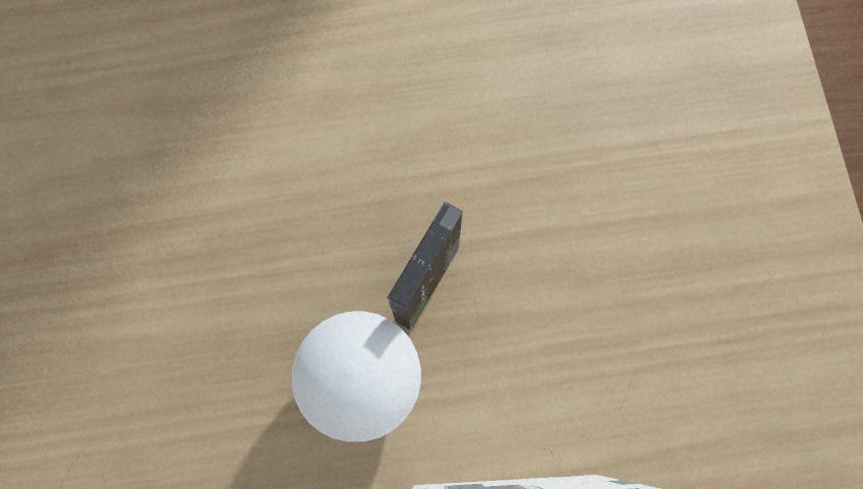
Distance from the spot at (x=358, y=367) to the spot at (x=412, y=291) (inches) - 1.7 inches
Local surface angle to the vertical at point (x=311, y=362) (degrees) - 53°
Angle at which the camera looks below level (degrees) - 75°
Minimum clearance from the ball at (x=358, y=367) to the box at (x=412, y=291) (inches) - 0.2 inches
